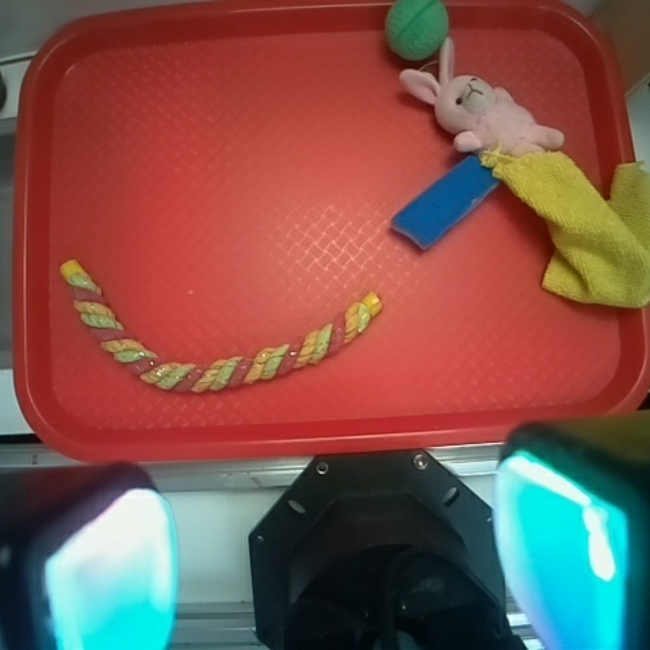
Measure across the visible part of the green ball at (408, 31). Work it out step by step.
True size ≈ 4.0 cm
Edge pixels: (385, 31), (447, 31)
Size in pixels = 447 − 385 = 62 px
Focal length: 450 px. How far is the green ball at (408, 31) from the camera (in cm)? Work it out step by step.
Distance from the camera = focal length × true size / size in pixels = 450 × 4.0 / 62 = 29.0 cm
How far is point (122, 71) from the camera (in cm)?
29.7
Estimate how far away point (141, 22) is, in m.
0.290
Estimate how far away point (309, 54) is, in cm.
30.1
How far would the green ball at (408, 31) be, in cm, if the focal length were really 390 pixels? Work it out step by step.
Distance from the camera = focal length × true size / size in pixels = 390 × 4.0 / 62 = 25.2 cm
